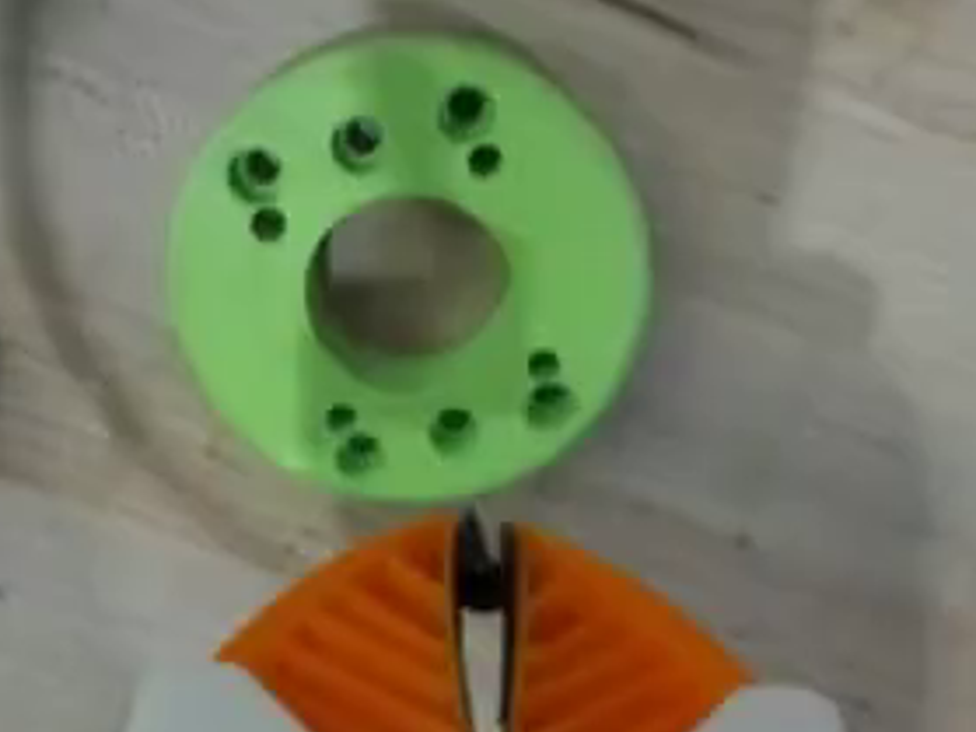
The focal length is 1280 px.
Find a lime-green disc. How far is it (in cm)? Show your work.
Position in the image: (411, 117)
Endpoints: (244, 437), (576, 105)
Size in the image = sqrt((576 - 244)^2 + (437 - 105)^2) = 470 px
Physical size ≈ 8.7 cm
Depth = focal length * physical size / size in the image = 1280 * 8.7 / 470 = 23.7 cm
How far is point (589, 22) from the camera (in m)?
0.230
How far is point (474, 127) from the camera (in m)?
0.222
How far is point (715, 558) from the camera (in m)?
0.282
